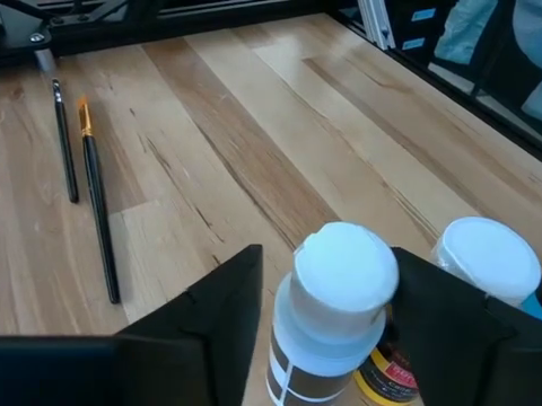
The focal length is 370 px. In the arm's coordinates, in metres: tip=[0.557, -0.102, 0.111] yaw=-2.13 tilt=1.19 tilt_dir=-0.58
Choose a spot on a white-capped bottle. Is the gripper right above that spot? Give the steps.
White-capped bottle: pixel (334, 305)
Spot straight below the gripper: (328, 269)
Offset right in the picture ≈ -0.001 m
Offset up in the picture ≈ -0.021 m
Picture right, in the arm's axes = (cos(yaw), sin(yaw)) = (cos(-2.13), sin(-2.13)) = (-0.531, -0.848)
Picture up, in the arm's axes = (-sin(yaw), cos(yaw)) = (0.848, -0.531)
Move = offset right × picture right + offset up × picture up = -0.001 × (-0.531, -0.848) + (-0.021) × (0.848, -0.531) = (-0.017, 0.012) m
New position = tip + move = (0.557, -0.102) + (-0.017, 0.012) = (0.540, -0.090) m
Distance to move = √((-0.017)² + 0.012²) = 0.021 m
Lined up (within 0.02 m)? 0.021 ≥ 0.02, so no
